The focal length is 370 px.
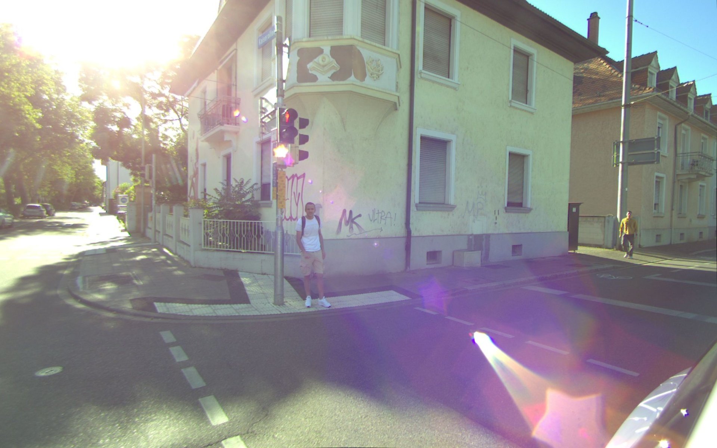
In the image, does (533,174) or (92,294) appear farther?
(533,174)

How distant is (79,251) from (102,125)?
10.3m

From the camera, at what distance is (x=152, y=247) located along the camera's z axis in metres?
13.0

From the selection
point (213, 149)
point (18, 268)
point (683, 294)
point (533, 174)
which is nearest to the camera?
point (683, 294)

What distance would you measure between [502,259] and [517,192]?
239 cm

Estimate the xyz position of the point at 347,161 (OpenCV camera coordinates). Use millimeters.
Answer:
(-134, -1271, 8392)

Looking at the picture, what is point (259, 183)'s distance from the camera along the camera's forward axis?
11.4 meters

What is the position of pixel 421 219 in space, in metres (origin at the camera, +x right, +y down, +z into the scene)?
(1.78, 0.00, 9.77)

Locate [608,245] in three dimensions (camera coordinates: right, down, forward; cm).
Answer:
(1165, 111, 1695)

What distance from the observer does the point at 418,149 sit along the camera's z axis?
9.60 m

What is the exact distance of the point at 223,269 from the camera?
8811 millimetres

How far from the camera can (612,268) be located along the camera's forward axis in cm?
1147

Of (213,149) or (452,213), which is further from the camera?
(213,149)

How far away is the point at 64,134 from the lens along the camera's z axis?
159ft

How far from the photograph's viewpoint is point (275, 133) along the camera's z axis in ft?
20.2

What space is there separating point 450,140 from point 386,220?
3.16 metres

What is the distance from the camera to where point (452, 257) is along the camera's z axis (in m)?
10.4

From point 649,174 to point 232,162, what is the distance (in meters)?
20.3

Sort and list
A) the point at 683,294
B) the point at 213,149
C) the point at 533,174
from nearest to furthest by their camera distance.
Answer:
the point at 683,294, the point at 533,174, the point at 213,149

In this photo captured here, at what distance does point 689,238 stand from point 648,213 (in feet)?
23.4

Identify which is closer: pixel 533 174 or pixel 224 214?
pixel 224 214

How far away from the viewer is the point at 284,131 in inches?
231

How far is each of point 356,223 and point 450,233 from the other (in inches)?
126
